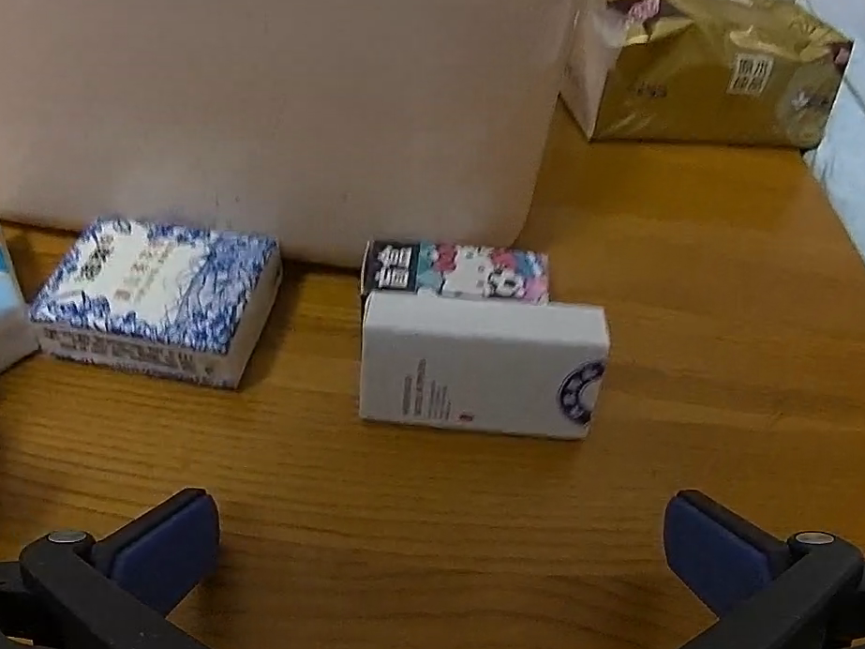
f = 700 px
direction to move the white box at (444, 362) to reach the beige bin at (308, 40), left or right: left
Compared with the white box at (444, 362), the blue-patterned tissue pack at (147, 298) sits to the left in the photo.
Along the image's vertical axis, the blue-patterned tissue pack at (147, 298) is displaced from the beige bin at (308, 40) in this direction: down.
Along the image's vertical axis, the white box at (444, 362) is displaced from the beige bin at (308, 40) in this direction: down.
